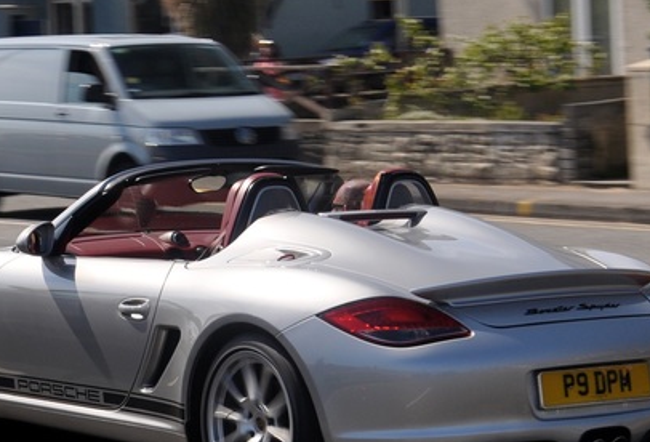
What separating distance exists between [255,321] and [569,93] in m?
17.1

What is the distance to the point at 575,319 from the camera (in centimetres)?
604

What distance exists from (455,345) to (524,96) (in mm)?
16857

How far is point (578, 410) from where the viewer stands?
5.93 meters

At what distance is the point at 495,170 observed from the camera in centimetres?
2144

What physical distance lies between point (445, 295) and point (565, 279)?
490mm

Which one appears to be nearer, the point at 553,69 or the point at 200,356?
the point at 200,356

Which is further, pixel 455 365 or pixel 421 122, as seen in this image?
pixel 421 122

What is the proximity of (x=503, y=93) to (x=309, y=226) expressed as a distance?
52.6 ft

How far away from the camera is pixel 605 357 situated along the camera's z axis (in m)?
5.99

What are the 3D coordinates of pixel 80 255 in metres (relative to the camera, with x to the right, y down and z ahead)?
(-1.02, 0.14, 7.52)

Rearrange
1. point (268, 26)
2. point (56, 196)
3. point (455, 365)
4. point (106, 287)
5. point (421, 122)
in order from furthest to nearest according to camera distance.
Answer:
point (268, 26) → point (421, 122) → point (56, 196) → point (106, 287) → point (455, 365)

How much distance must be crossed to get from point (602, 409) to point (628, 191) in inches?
568

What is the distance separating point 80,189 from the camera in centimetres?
1860

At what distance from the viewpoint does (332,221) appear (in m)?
6.48

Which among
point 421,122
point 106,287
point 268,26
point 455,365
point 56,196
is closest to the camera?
point 455,365

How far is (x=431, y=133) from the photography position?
22042mm

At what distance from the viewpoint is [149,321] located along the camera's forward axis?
6.56m

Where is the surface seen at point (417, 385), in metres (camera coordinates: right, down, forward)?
(0.29, 0.52, 5.72)

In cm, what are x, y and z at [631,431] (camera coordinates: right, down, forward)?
(102, 70, 603)

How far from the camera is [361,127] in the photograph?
75.2 ft

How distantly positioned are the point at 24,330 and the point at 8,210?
1391 cm

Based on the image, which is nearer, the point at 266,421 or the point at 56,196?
the point at 266,421
